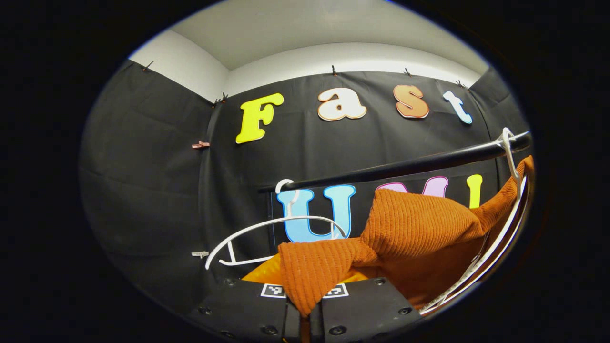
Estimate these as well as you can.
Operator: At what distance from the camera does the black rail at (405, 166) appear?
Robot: 14.3 cm
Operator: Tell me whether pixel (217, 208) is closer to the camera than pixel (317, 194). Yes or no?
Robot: no
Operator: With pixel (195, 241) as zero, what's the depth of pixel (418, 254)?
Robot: -53.7 cm
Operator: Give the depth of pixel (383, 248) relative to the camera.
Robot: 8.7 cm
